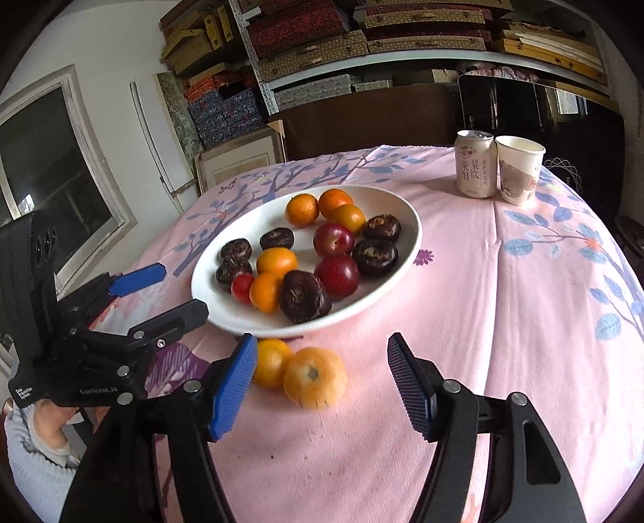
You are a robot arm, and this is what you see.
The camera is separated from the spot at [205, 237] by 0.415m.
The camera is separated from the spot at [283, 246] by 0.279m.
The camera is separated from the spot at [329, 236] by 0.236m.
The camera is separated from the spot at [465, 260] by 0.216m.
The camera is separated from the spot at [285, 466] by 0.126m.
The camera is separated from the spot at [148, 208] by 1.132m.
